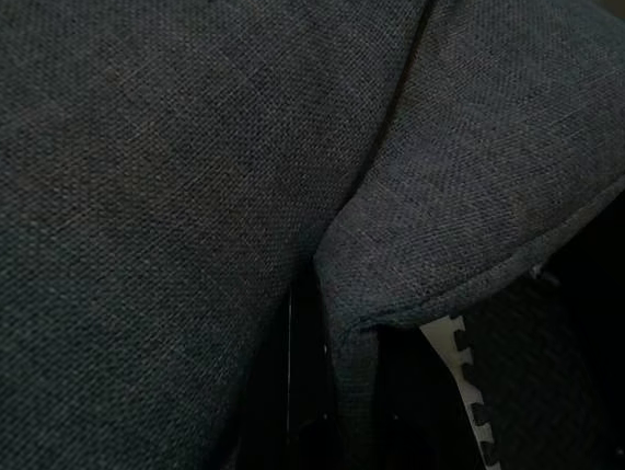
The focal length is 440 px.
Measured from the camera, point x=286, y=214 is 0.08 metres away.
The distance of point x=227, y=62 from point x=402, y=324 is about 0.05 metres.
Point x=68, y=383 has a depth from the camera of 0.06 metres.
